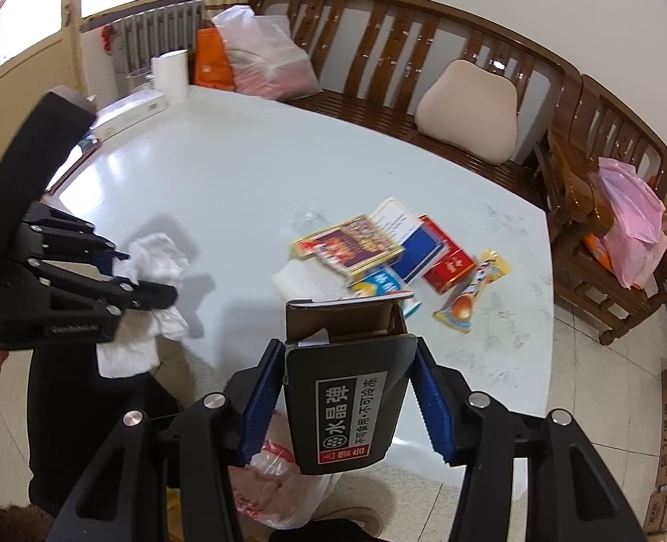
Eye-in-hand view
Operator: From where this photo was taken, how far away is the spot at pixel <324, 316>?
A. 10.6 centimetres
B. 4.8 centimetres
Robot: A
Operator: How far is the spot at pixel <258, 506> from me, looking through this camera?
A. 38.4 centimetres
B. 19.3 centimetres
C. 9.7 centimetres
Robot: A
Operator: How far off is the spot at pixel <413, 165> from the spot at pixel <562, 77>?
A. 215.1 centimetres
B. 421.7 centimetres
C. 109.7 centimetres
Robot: C
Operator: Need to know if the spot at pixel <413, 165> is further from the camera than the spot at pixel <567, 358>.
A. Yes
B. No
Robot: B
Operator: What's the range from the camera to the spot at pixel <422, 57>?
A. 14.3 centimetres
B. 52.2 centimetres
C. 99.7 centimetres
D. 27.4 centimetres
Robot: C
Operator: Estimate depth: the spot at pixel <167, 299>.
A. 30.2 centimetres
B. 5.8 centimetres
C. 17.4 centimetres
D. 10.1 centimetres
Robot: C
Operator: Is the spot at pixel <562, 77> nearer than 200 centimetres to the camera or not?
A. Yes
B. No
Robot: A
